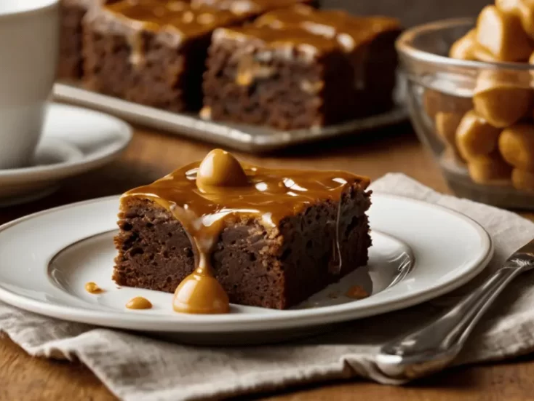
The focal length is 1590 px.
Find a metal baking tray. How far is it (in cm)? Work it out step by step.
Pixel: (226, 129)
Endpoints: (53, 94), (401, 121)
Size in pixels = √((401 − 53)² + (121 − 94)²) = 349 px
True size ≈ 15.7 cm
Distance = focal length × true size / size in pixels = 1590 × 15.7 / 349 = 71.5 cm
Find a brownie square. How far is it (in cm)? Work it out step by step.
Pixel: (246, 244)
Endpoints: (117, 247), (369, 244)
Size in pixels = √((369 − 117)² + (247 − 244)²) = 252 px
True size ≈ 7.9 cm
Distance = focal length × true size / size in pixels = 1590 × 7.9 / 252 = 49.8 cm
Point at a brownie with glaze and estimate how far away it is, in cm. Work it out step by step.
Pixel: (300, 69)
Endpoints: (204, 81), (396, 57)
Size in pixels = √((396 − 204)² + (81 − 57)²) = 193 px
True size ≈ 8.9 cm
Distance = focal length × true size / size in pixels = 1590 × 8.9 / 193 = 73.3 cm
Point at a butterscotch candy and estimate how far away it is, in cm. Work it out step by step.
Pixel: (502, 98)
Endpoints: (476, 86), (529, 110)
Size in pixels = √((529 − 476)² + (110 − 86)²) = 58 px
True size ≈ 2.1 cm
Distance = focal length × true size / size in pixels = 1590 × 2.1 / 58 = 57.6 cm
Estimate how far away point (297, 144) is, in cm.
70.6
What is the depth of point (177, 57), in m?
0.746
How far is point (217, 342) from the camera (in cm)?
46.0
